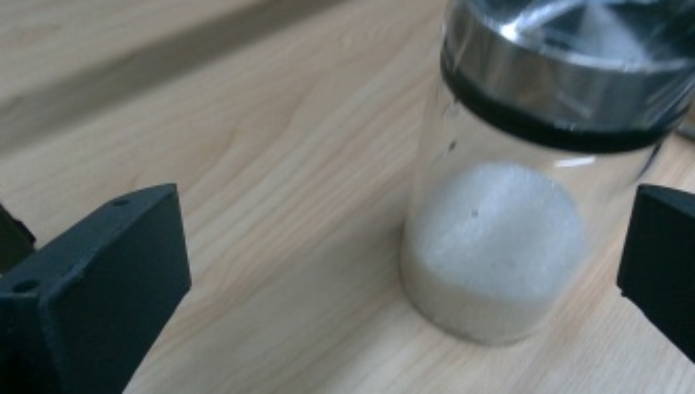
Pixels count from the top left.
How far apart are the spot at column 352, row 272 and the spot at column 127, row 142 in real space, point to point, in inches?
around 5.0 in
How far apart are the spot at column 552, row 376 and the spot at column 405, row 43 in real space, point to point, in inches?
around 8.1 in
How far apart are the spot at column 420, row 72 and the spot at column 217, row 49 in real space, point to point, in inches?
around 4.7 in
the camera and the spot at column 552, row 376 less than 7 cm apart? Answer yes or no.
no
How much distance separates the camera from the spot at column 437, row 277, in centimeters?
around 14.8 cm
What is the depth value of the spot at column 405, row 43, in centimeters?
around 28.2 cm
